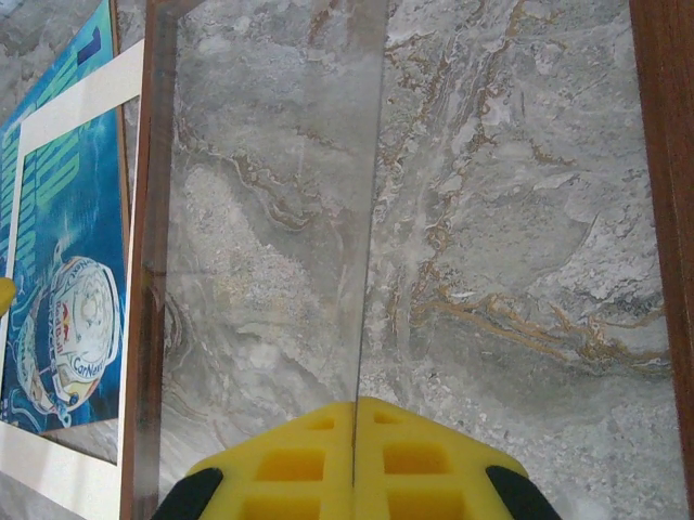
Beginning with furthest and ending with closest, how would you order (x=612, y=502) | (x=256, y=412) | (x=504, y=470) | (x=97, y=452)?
1. (x=97, y=452)
2. (x=256, y=412)
3. (x=612, y=502)
4. (x=504, y=470)

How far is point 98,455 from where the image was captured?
34.1 centimetres

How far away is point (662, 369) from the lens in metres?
0.141

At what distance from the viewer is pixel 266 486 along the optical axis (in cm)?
5.9

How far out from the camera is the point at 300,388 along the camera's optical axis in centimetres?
22.9

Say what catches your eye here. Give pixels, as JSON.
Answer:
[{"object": "thin clear sheet", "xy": [363, 217]}]

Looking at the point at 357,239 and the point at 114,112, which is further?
the point at 114,112

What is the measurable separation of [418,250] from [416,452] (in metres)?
0.133

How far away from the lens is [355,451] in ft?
0.224

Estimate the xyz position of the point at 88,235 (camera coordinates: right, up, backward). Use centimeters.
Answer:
(-24.0, 2.3, -38.7)

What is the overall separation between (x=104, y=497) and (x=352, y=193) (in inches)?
12.30

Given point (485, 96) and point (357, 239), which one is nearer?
point (485, 96)

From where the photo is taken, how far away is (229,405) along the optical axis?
26.0 cm

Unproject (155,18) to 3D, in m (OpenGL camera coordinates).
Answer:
(-0.167, 0.209, -0.363)

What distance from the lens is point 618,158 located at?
0.506 feet

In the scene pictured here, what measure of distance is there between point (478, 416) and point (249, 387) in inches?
5.38

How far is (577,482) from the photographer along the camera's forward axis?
0.151 metres

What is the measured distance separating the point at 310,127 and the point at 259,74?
6.5 centimetres
